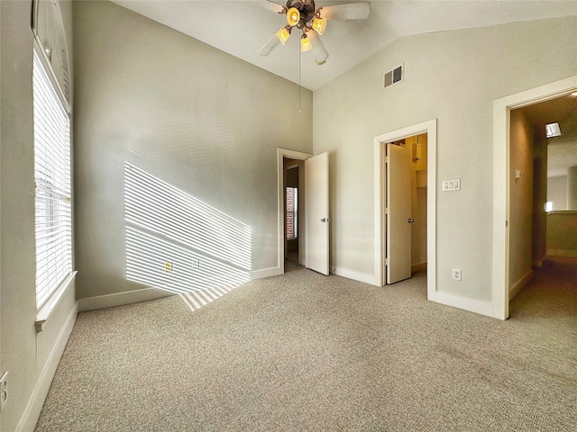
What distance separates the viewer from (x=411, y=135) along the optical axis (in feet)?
9.23

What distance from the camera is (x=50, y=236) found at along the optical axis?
5.16 ft

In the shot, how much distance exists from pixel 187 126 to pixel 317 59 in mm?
1764

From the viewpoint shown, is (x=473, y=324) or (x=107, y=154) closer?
(x=473, y=324)

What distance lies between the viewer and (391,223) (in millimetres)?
3232

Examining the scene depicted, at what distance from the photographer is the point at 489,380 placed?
4.43 ft

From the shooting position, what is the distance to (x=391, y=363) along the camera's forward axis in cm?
150

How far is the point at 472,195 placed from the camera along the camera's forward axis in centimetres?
231

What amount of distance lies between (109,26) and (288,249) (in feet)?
16.9

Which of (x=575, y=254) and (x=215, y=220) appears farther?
(x=575, y=254)

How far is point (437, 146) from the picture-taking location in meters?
2.54

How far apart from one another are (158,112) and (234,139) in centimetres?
97

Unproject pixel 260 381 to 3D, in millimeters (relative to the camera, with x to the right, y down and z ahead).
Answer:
(-167, 974, 1356)

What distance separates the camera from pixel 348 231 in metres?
3.57

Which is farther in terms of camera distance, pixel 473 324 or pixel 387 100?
pixel 387 100

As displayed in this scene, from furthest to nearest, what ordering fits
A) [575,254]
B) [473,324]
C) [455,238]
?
[575,254]
[455,238]
[473,324]

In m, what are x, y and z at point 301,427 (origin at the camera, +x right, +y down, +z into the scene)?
(0.06, 0.97, 1.06)

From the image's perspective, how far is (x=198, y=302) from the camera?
2.62 meters

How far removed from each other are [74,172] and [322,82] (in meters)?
3.65

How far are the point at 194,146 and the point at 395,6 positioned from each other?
2.68 meters

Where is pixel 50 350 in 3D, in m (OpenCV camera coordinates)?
(-1.48, 0.84, 1.43)

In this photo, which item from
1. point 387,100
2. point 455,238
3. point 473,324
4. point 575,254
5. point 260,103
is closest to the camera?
point 473,324

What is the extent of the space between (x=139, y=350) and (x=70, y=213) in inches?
57.5
